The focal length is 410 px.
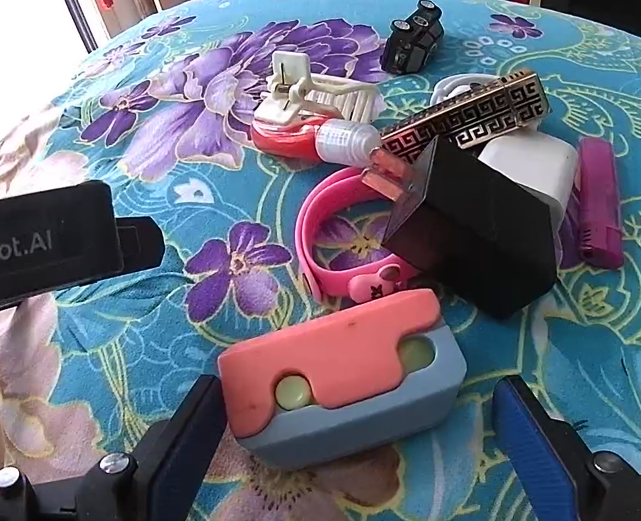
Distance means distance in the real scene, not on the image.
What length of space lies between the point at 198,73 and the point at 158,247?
0.206 m

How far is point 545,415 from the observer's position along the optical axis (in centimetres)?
8.4

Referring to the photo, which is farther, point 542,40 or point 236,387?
point 542,40

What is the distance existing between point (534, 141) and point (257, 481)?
0.554 ft

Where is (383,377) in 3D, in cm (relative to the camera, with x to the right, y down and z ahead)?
(1.7, 3.2, 10.8)

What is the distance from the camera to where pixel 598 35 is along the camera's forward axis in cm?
24.0

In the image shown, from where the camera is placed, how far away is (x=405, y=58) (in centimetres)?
22.4

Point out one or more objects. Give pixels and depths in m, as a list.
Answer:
- pink watch [327,242]: 0.164 m
- red tube [294,140]: 0.178 m
- white charger [532,169]: 0.142 m
- purple case [598,202]: 0.145 m
- gold patterned bar [466,116]: 0.156 m
- black toy car [413,34]: 0.218 m

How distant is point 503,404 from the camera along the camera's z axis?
0.333 feet

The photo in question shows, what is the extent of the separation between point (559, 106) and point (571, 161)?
0.080 m

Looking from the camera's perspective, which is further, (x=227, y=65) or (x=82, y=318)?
(x=227, y=65)

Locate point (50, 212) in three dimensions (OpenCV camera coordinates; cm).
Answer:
(-5.8, -1.1, 7.2)

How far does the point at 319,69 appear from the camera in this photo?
0.256 m

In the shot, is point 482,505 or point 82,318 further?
point 82,318

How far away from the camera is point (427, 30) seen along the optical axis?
0.225m

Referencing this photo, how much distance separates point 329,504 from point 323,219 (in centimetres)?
10.9

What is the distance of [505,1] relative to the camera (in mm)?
289

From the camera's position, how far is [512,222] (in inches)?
4.55
